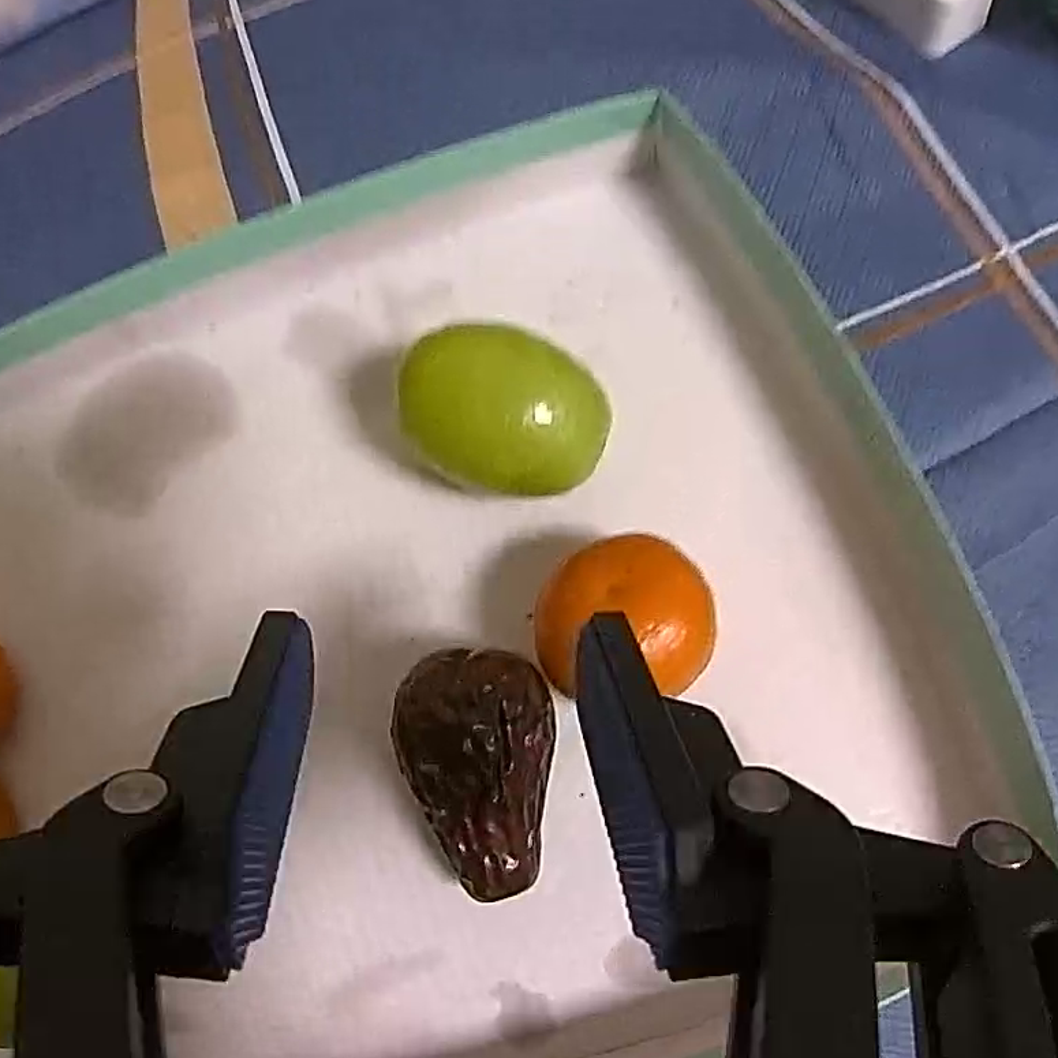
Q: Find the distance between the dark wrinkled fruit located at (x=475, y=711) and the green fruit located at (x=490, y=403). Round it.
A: 7 cm.
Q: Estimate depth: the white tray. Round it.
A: 23 cm.
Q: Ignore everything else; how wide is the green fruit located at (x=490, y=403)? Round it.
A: 5 cm.
